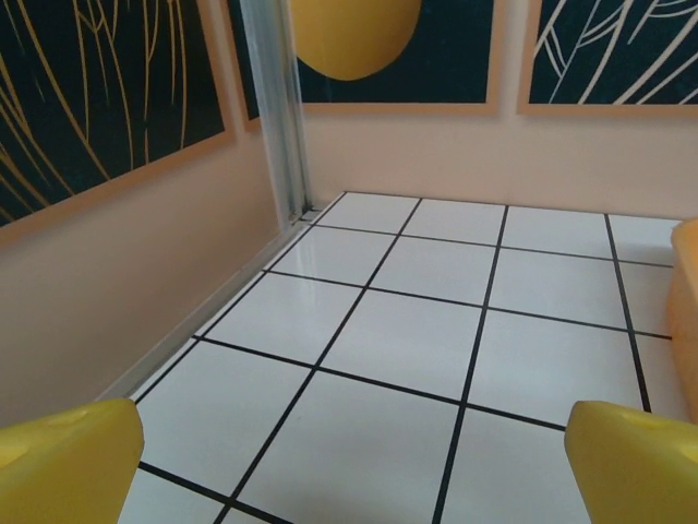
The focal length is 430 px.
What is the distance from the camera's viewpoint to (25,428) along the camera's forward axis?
0.075 m

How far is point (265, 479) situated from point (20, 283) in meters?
0.206

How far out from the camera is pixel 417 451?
0.235 meters

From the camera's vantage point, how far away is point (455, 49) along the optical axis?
0.433 metres

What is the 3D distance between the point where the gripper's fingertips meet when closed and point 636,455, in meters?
0.052

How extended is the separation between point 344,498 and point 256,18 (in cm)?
46.0

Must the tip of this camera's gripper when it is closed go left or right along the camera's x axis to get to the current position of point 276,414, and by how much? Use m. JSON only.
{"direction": "left", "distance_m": 0.045}

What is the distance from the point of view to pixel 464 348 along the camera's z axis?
0.985 feet

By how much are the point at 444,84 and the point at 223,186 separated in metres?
0.258

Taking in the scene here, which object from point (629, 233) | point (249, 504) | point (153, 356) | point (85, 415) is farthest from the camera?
point (629, 233)

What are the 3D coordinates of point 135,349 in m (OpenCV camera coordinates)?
(-0.186, 0.075, 0.377)

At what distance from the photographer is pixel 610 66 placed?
392 mm

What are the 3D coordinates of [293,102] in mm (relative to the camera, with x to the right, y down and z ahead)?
(-63, -194, 514)

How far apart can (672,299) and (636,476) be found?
0.281 metres

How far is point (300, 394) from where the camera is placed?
27.9cm

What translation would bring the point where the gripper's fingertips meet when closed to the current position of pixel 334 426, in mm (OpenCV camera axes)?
(-9, 61, 160)

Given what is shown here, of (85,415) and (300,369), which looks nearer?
(85,415)

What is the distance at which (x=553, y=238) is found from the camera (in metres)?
0.419

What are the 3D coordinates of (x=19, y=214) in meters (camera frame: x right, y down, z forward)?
(-0.213, -0.033, 0.278)

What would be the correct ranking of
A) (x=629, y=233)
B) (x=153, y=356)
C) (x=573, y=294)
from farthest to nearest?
(x=629, y=233) > (x=153, y=356) > (x=573, y=294)

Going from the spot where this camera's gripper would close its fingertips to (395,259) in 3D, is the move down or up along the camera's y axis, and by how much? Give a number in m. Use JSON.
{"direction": "up", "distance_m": 0.039}

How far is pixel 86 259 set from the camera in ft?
1.059

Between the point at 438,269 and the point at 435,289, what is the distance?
1.28 inches

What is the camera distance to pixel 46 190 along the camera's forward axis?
0.957ft

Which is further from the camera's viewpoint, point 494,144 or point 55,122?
point 494,144

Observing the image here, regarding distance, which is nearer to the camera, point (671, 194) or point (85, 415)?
point (85, 415)

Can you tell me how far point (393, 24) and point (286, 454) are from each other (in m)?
0.416
